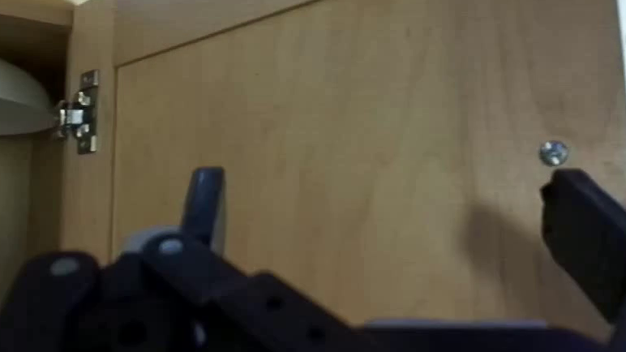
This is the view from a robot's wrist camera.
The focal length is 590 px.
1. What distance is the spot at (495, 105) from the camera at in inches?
8.8 inches.
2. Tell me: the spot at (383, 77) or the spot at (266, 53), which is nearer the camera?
The spot at (383, 77).
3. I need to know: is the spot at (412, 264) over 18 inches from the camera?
No.
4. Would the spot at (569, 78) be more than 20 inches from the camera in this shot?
No.
